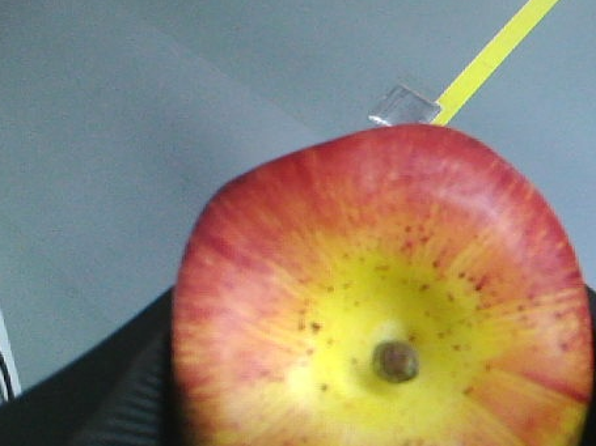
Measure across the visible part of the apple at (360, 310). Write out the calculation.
Actual size ≈ 6.2 cm
Edges: (174, 310), (587, 310)
Apparent size = 587 − 174 = 413 px
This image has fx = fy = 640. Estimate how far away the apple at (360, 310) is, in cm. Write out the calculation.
Depth = focal length × actual size ÷ apparent size = 640 × 6.2 ÷ 413 = 9.6 cm
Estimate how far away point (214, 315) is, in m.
0.10
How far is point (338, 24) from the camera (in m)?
1.53
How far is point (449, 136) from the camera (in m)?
0.11
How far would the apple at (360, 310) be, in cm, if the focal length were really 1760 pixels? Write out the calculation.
Depth = focal length × actual size ÷ apparent size = 1760 × 6.2 ÷ 413 = 26.4 cm
